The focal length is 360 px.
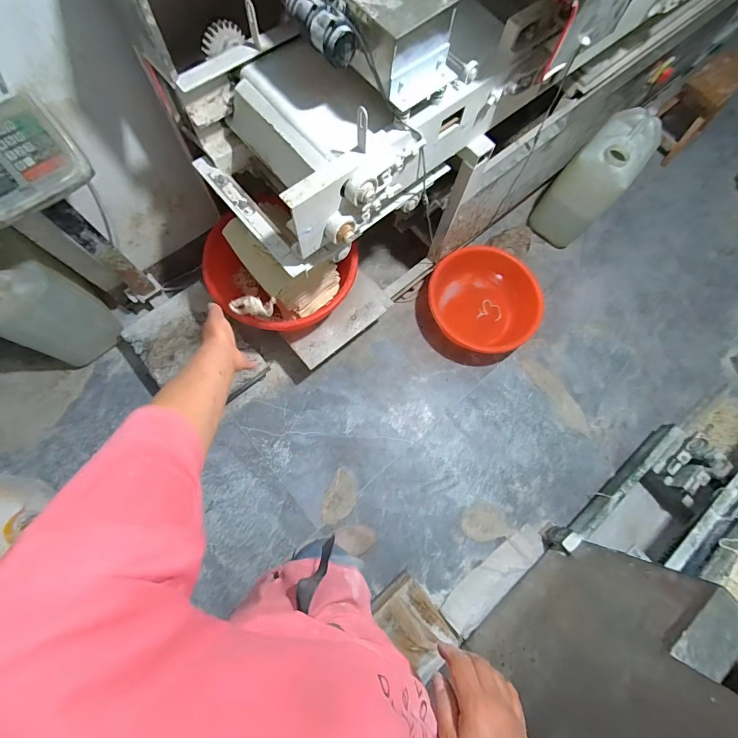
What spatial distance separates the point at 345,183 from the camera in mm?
673

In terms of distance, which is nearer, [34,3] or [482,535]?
[34,3]

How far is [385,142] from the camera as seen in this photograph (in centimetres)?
68.4

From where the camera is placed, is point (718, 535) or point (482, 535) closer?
point (718, 535)

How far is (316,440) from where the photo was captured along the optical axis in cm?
127.2

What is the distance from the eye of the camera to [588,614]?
2.802 ft

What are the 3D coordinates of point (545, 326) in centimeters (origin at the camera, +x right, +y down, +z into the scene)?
(69.4, -16.7, 141.4)

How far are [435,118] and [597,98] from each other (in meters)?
0.879

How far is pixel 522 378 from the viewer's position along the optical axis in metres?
1.343

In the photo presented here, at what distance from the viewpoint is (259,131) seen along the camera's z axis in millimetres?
764

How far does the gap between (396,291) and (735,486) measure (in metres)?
1.125

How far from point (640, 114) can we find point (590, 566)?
143.3cm

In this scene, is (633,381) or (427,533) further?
(633,381)

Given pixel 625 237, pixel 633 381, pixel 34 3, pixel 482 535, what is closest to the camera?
pixel 34 3

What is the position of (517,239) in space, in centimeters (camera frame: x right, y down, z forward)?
(62.3, -54.6, 151.5)

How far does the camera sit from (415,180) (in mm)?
845

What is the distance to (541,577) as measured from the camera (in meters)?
1.075

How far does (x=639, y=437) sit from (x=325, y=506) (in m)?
1.139

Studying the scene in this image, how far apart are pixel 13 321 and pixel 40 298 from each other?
3.36 inches

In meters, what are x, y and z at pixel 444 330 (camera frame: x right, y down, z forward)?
(0.282, -0.146, 1.351)

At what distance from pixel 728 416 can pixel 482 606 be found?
3.517ft

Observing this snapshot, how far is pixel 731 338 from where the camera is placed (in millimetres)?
1455

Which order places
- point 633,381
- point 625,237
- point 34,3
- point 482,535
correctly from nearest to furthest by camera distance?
1. point 34,3
2. point 482,535
3. point 633,381
4. point 625,237
